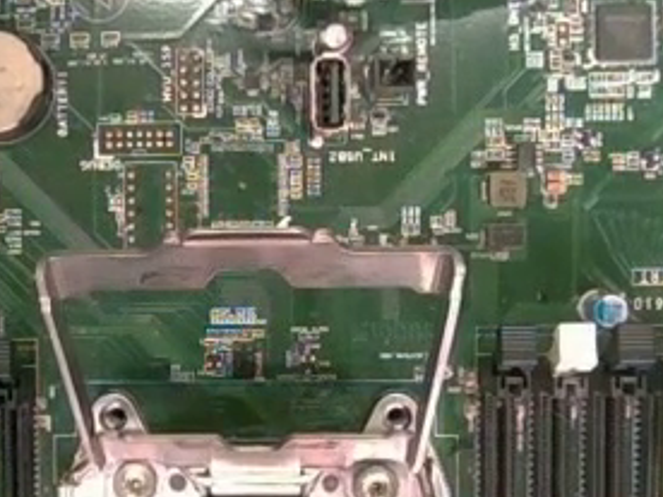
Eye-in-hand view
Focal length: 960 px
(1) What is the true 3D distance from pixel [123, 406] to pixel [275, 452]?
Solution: 31 millimeters
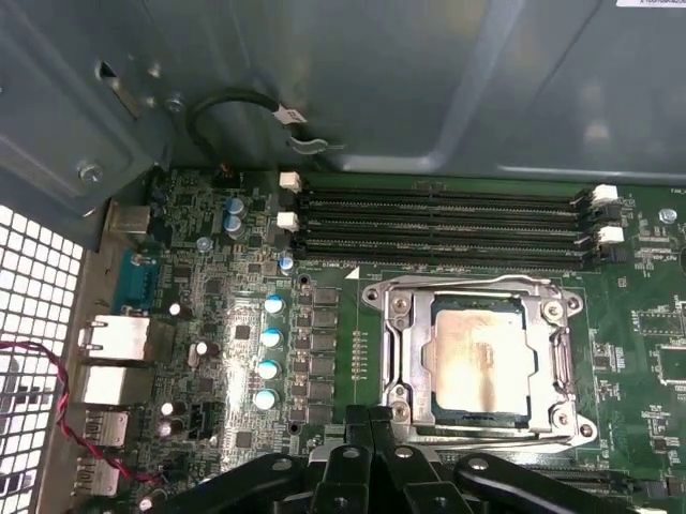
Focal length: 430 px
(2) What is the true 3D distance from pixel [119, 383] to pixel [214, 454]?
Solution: 51 millimeters
